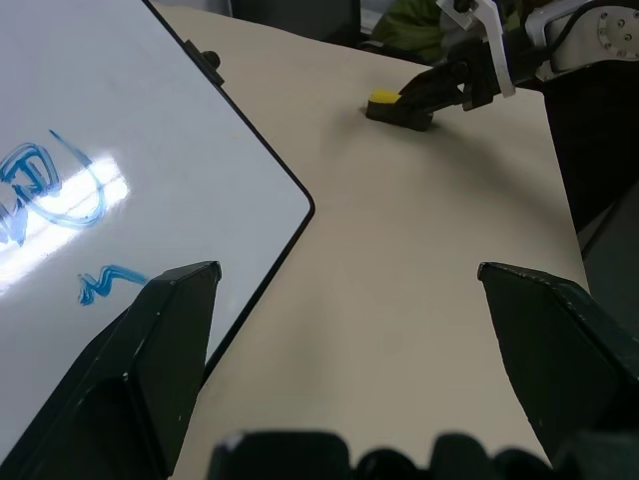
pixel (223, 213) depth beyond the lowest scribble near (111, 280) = 2.1 inches
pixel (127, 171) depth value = 7.4 inches
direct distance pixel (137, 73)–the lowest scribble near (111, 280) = 4.6 inches
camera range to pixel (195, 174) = 8.5 inches
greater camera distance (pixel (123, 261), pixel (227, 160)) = pixel (227, 160)
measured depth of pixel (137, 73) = 8.3 inches
